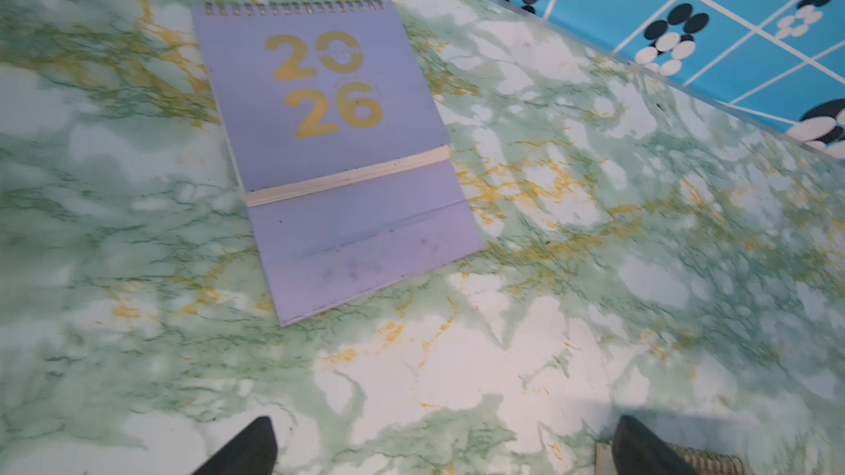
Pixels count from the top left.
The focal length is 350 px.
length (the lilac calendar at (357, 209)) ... 22 centimetres
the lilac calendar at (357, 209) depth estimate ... 25 centimetres
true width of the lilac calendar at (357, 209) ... 15 centimetres
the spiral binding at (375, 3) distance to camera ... 30 centimetres
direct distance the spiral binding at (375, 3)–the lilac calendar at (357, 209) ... 18 centimetres
